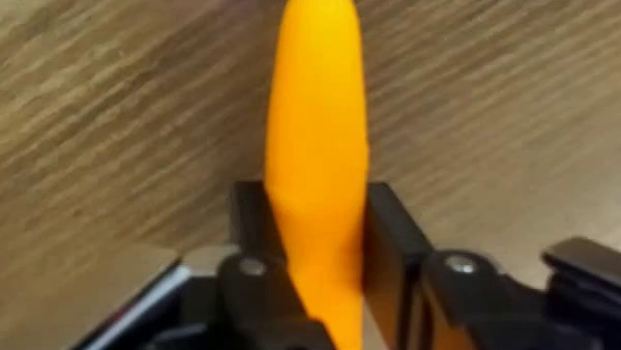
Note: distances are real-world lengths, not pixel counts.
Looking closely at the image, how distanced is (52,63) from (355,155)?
0.277ft

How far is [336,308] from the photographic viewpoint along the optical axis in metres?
0.17

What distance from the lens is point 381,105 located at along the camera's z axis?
8.14 inches

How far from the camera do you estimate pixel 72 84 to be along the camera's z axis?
0.19 metres

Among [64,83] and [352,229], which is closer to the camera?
[352,229]

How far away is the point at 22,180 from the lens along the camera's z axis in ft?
0.66

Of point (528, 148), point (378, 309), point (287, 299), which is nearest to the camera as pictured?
point (287, 299)

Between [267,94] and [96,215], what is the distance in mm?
59

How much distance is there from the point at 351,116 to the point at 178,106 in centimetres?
5.6

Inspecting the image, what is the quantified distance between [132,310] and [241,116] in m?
0.10

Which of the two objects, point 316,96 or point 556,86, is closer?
point 316,96

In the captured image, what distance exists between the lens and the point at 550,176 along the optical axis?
0.725ft

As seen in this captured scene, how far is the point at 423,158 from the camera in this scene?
0.702 feet

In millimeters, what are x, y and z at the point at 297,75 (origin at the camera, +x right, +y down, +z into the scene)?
(-3, -21, 163)

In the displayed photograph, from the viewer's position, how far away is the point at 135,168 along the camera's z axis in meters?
0.20

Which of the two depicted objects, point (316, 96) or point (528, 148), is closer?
point (316, 96)

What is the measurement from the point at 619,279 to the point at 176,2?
4.67 inches

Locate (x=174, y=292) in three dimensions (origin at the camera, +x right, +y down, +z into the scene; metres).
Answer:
(-0.022, 0.019, 0.121)

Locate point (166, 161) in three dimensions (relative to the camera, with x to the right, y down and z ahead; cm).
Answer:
(-3.9, -0.4, 20.4)

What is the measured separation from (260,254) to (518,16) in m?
0.11

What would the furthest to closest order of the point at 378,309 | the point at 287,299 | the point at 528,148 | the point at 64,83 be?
the point at 528,148
the point at 64,83
the point at 378,309
the point at 287,299

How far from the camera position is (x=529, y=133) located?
8.48 inches

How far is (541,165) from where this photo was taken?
219 millimetres
